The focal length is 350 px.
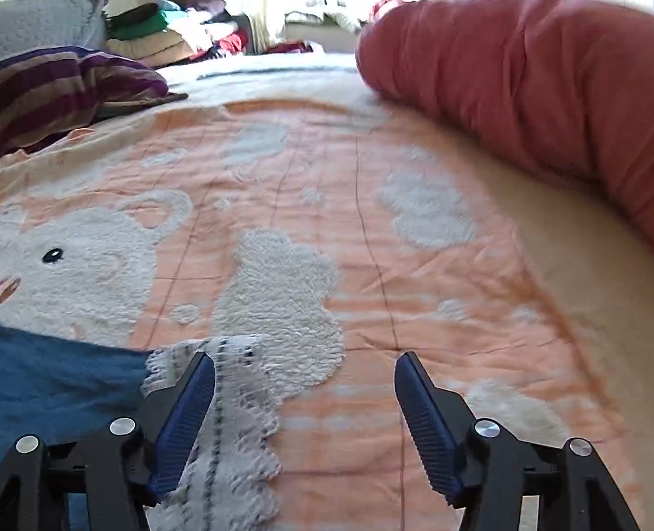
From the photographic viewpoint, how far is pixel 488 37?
37.3 cm

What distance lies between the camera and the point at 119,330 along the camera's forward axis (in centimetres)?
20.5

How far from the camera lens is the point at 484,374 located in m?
0.17

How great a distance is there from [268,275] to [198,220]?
0.379 ft

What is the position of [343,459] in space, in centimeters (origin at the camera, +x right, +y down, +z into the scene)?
(0.9, 8.8, 14.0)

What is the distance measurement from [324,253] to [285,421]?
0.473 ft

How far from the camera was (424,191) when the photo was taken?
35.6 centimetres

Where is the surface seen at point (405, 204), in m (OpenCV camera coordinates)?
(0.078, -0.061, 0.334)

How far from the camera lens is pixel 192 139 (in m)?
0.49

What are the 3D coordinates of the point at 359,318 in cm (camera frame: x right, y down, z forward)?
(2.1, 3.3, 21.6)

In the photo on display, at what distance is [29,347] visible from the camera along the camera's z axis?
165 mm

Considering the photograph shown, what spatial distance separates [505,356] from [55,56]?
0.99 m

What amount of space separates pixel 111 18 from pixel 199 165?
1804mm

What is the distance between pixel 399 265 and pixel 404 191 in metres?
0.13

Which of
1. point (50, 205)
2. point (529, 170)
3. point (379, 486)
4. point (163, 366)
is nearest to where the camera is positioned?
point (379, 486)

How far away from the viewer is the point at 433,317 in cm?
21.7

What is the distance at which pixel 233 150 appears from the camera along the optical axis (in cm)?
45.4

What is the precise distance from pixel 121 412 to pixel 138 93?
0.83 meters

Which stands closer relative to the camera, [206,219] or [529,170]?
[206,219]

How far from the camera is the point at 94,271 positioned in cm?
25.3

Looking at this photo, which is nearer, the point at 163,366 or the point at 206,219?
the point at 163,366

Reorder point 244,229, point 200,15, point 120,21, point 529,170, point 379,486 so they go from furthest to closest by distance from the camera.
point 200,15 → point 120,21 → point 529,170 → point 244,229 → point 379,486
